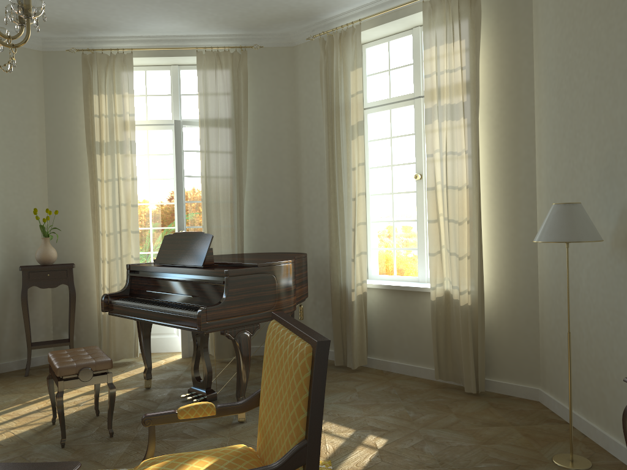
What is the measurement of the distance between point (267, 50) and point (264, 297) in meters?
3.23

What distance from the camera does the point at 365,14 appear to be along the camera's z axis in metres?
5.37

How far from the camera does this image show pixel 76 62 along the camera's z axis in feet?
19.9

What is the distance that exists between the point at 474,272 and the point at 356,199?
135 cm

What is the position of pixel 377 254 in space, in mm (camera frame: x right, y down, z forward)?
(686, 213, 5819)

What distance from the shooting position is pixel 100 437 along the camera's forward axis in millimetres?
3855

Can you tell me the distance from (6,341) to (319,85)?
432 centimetres

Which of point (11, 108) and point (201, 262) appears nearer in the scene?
point (201, 262)

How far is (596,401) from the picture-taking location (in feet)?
11.6

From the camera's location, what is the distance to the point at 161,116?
642 centimetres

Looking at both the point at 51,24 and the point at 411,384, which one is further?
the point at 51,24

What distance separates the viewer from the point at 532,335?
4.39 metres

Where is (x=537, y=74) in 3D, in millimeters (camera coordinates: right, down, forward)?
(1754, -1255, 4255)

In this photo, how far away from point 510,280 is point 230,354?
3.09 meters

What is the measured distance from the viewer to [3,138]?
5762 millimetres

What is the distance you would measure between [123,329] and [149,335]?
44.4 inches

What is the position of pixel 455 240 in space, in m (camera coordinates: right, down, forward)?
(1.21, 0.05, 4.62)

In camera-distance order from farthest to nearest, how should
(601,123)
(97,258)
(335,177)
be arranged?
(97,258) → (335,177) → (601,123)

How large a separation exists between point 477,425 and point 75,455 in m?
2.75

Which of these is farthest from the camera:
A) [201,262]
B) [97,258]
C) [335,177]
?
[97,258]

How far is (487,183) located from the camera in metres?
4.61

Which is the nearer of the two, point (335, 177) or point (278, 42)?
point (335, 177)

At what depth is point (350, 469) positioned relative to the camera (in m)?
3.24
